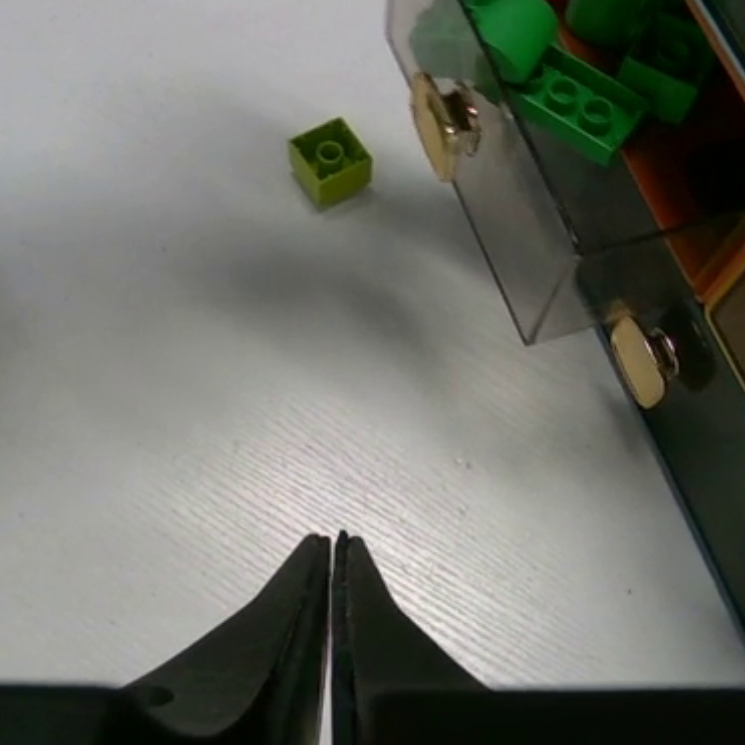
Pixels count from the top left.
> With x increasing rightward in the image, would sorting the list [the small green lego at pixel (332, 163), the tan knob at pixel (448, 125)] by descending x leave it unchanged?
No.
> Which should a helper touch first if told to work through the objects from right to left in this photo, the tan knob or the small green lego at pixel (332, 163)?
The tan knob.
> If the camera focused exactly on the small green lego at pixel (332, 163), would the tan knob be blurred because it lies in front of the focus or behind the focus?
In front of the focus.
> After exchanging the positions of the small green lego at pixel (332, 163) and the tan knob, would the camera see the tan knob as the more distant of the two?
Yes.
